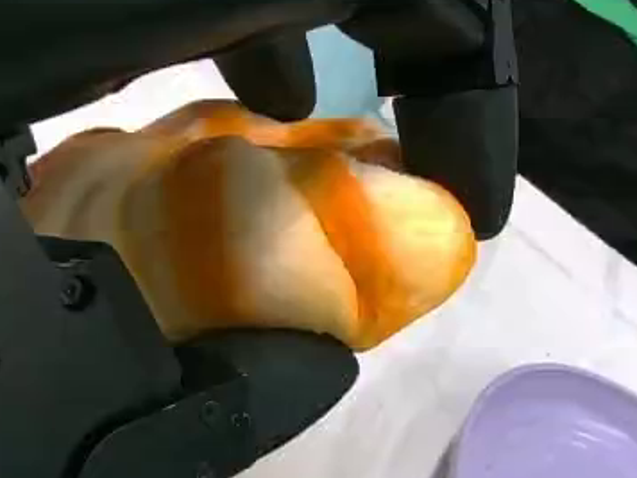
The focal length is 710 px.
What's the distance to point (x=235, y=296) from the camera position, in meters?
Maybe 0.106 m.

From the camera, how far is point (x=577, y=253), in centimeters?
That's 46.3 cm.

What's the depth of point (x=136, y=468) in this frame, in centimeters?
8.6 cm from the camera.

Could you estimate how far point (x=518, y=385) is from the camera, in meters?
I'd estimate 0.278 m.

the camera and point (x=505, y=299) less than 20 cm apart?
No.

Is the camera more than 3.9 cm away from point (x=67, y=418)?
Yes.

